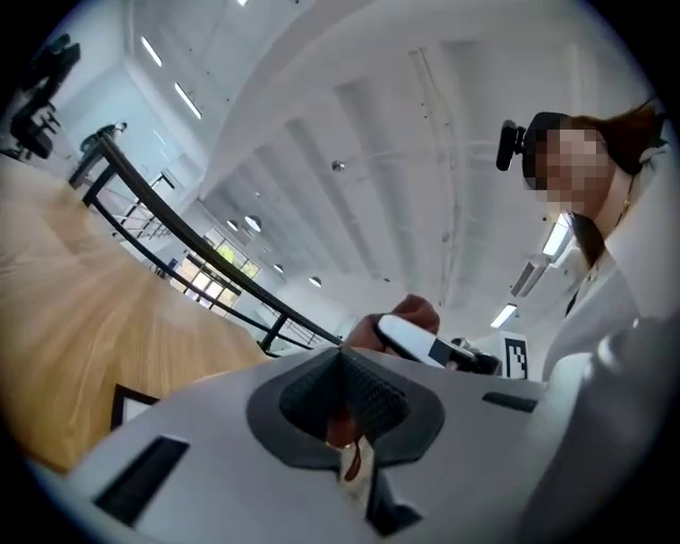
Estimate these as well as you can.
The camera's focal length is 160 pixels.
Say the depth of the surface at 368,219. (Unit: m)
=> 3.803
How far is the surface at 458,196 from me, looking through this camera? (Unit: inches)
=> 80.5
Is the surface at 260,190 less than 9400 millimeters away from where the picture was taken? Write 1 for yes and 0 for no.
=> 1
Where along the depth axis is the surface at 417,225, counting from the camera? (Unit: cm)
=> 309.0
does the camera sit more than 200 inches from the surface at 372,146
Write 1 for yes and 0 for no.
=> 0
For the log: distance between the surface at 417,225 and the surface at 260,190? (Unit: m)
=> 5.012
